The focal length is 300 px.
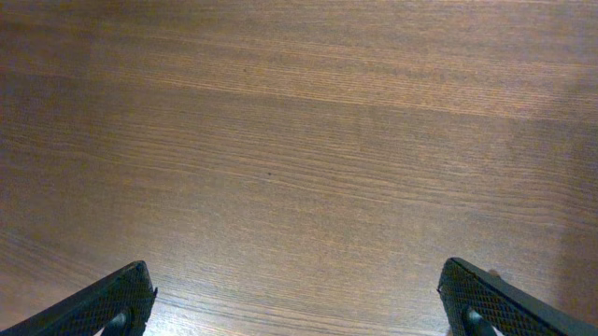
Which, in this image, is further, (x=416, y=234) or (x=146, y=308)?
(x=416, y=234)

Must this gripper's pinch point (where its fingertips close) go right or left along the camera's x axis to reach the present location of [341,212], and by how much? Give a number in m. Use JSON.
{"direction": "right", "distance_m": 0.048}

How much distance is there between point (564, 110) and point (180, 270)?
460mm

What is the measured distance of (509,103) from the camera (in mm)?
317

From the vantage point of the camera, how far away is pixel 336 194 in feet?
1.124

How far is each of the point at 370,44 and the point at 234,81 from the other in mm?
167

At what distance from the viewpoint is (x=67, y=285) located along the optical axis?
15.57 inches

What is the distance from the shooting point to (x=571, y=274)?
29.9cm

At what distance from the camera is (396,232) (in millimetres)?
330

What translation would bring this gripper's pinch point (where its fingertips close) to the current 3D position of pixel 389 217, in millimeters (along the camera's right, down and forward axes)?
(99, 20, 236)

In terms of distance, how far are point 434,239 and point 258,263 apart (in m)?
0.197

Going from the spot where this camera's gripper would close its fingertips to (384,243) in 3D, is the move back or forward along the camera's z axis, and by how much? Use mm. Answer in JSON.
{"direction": "forward", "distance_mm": 236}

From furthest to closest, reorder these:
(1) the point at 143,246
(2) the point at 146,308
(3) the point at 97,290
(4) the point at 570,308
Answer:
(1) the point at 143,246 > (4) the point at 570,308 > (2) the point at 146,308 > (3) the point at 97,290

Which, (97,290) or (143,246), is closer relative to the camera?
(97,290)

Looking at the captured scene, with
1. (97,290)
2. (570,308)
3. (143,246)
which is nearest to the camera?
(97,290)

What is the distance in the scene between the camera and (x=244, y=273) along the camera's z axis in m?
0.356

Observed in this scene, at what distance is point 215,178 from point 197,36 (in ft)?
0.597

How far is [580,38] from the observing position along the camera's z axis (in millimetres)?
308

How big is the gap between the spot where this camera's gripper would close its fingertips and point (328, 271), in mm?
260

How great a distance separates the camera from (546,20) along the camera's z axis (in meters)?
0.315

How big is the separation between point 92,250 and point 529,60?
22.12 inches

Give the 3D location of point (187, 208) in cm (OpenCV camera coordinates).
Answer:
(-13.8, 4.9, 37.3)

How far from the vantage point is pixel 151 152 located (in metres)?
0.385

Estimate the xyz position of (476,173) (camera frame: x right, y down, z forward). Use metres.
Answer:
(0.188, 0.005, 0.319)

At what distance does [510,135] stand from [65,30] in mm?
578

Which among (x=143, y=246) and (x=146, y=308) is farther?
(x=143, y=246)

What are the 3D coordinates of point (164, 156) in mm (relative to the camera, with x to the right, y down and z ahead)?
(-170, -16, 381)
